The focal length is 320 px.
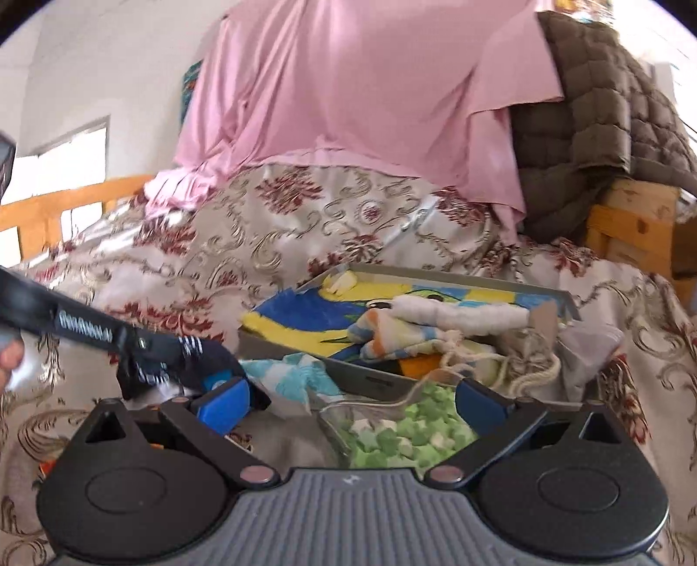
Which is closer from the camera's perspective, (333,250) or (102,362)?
(102,362)

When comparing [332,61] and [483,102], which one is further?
[332,61]

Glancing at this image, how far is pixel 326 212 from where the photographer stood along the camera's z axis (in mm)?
605

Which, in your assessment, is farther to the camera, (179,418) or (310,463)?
(310,463)

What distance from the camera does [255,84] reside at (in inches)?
34.97

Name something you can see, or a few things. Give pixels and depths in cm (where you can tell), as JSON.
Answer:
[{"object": "navy cloth", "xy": [204, 353], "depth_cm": 20.5}, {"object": "brown quilted blanket", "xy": [601, 109]}]

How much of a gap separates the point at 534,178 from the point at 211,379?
2.343 feet

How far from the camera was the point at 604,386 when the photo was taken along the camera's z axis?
218 mm

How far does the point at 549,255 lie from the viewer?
0.51 metres

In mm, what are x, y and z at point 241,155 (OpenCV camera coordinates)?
(-350, -461, 893)

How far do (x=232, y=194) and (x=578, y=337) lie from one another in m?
0.69

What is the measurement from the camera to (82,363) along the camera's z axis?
0.24m

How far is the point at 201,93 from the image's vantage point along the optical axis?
2.980 feet

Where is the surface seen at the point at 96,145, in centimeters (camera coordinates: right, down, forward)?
(-125.6, -77.1, 106.0)

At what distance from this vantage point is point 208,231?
0.55 m

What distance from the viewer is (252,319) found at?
1.116 ft

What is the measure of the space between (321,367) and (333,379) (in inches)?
1.80

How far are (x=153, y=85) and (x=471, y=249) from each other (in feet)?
4.74
